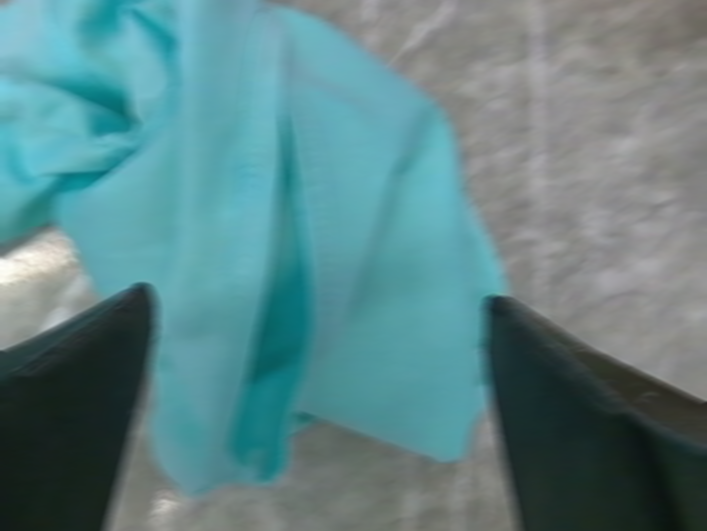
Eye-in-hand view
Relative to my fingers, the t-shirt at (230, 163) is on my left.
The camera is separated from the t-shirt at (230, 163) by 22.4 centimetres.
